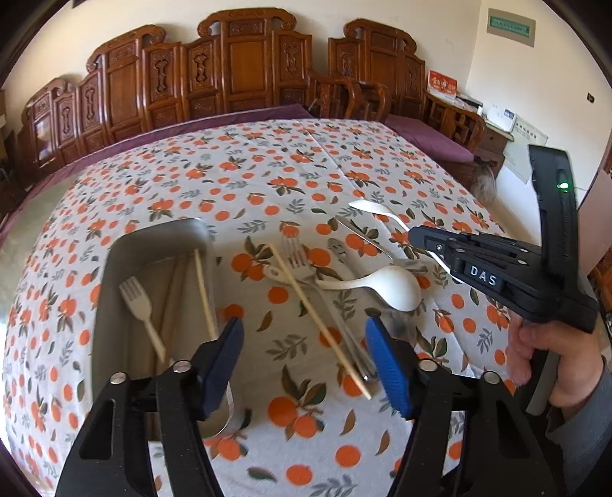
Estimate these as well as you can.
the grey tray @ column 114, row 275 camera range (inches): 7.4
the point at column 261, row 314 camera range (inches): 8.8
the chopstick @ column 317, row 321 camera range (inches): 8.6
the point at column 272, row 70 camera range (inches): 36.9
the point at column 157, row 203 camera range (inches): 12.8
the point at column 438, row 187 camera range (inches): 16.4
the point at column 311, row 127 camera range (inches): 22.2
